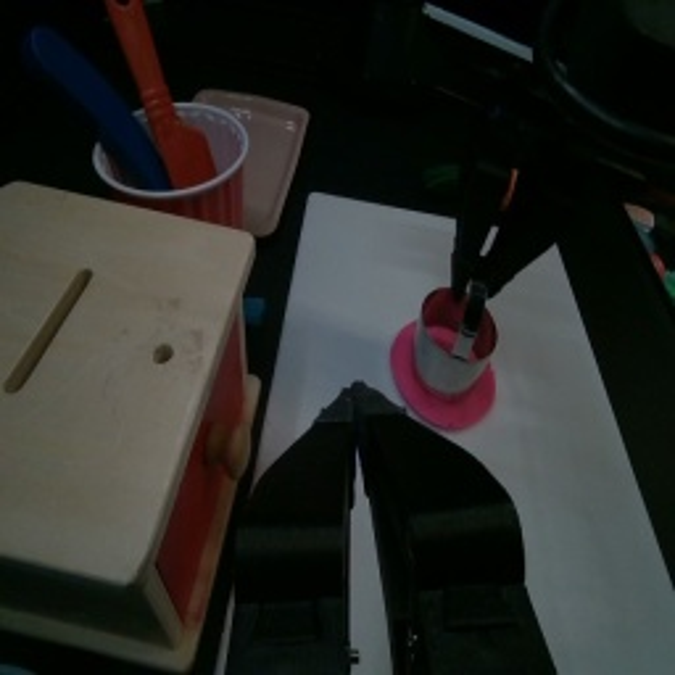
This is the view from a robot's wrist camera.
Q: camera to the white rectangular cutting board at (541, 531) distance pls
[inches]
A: 10.5
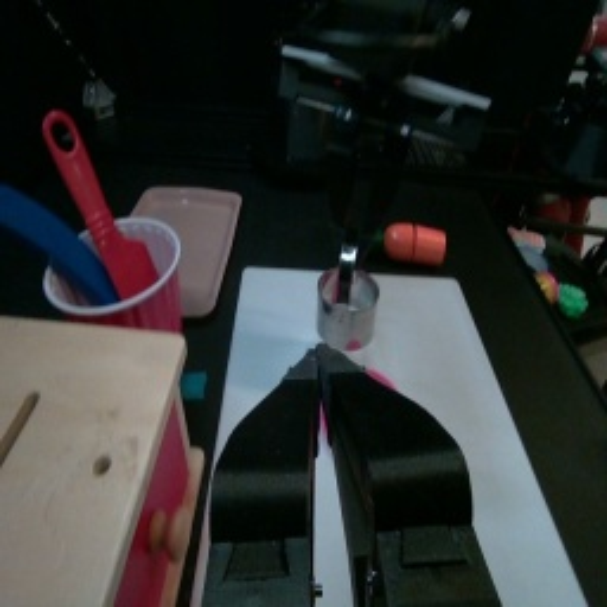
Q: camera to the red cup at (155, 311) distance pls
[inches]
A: 10.6
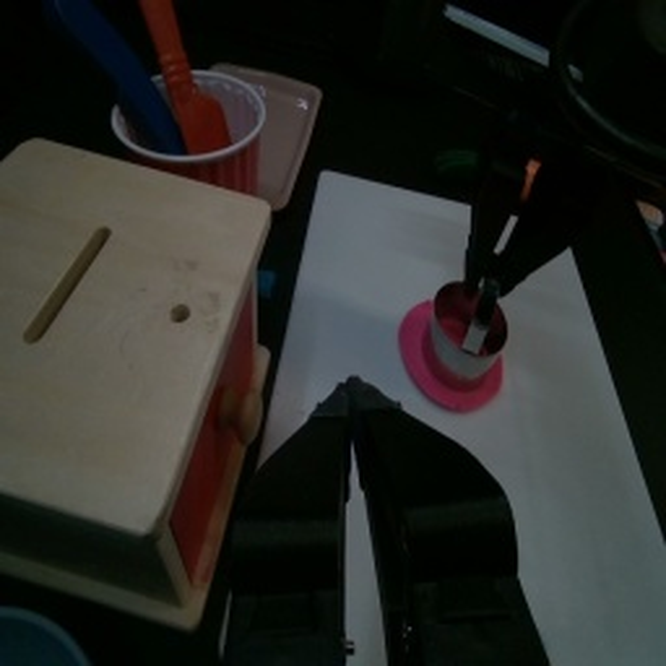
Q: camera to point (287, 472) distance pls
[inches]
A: 3.4
